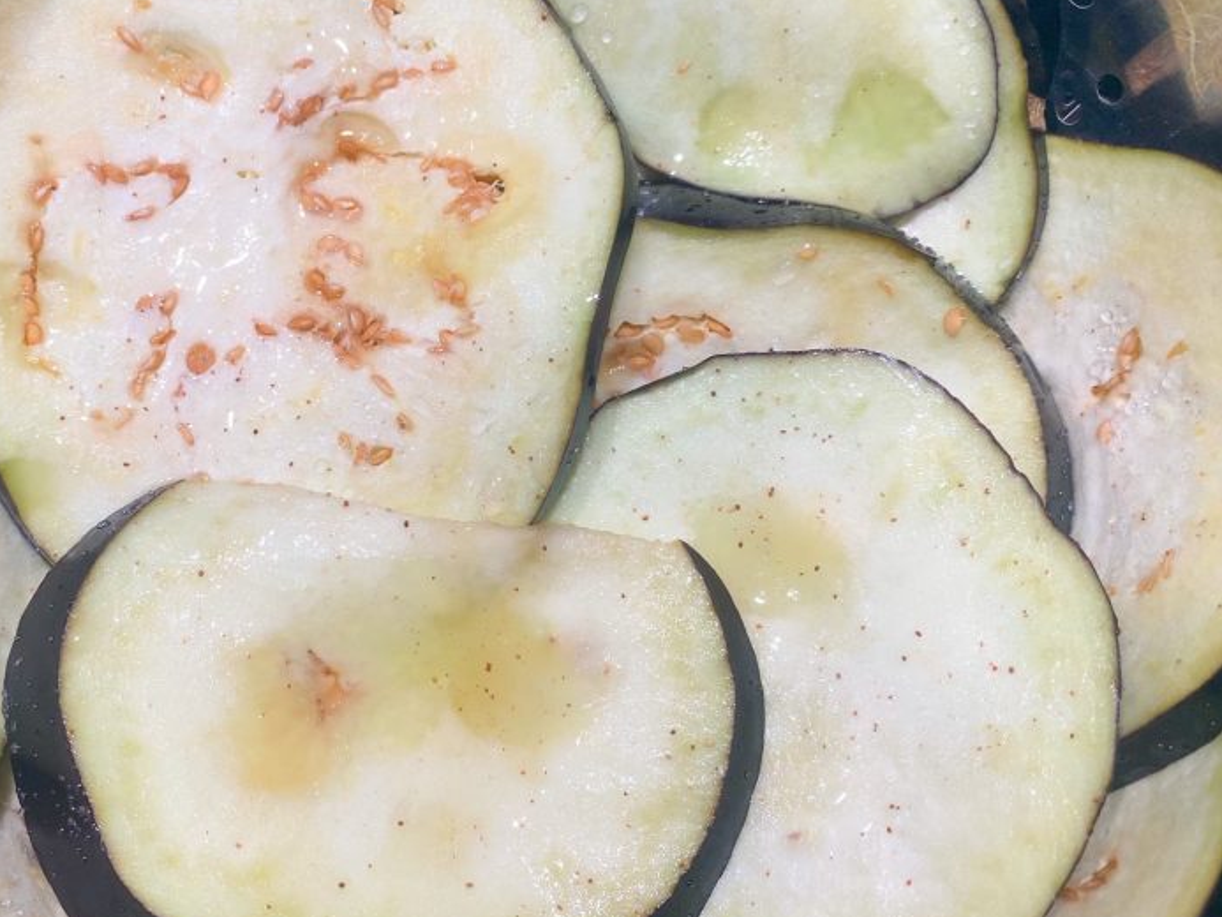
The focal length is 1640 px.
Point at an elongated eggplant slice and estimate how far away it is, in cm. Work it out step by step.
Pixel: (381, 759)
Opposite edges: (7, 725), (745, 790)
Size in the image = √((745 − 7)² + (790 − 725)²) = 741 px
Real size ≈ 9.3 cm
Distance from the camera = focal length × real size ÷ size in the image = 1640 × 9.3 ÷ 741 = 20.6 cm
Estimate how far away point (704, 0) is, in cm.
23.1
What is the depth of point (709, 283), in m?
0.229
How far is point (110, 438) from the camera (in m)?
0.215
